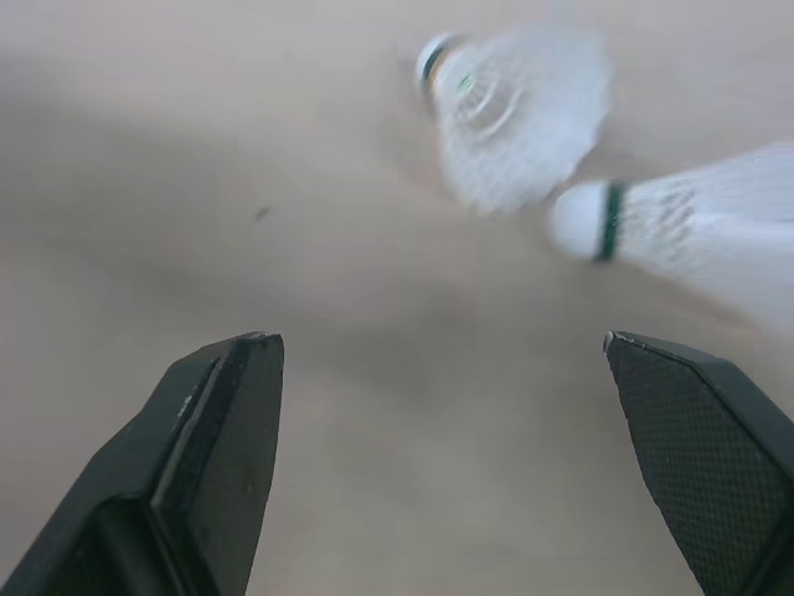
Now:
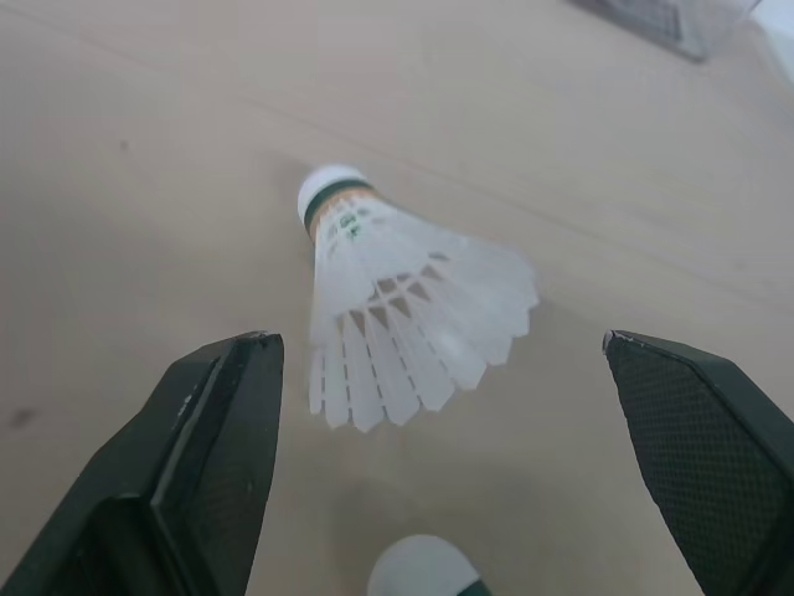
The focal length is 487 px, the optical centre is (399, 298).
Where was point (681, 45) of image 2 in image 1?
out of view
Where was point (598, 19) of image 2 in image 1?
out of view
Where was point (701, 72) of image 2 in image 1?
out of view
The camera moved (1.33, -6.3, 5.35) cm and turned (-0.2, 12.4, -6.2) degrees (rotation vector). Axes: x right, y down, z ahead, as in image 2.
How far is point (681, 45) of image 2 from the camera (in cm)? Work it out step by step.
In image 1: out of view, so can't triangulate
Depth ≈ 38.5 cm
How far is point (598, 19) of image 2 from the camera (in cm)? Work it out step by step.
In image 1: out of view, so can't triangulate
Depth ≈ 36.2 cm
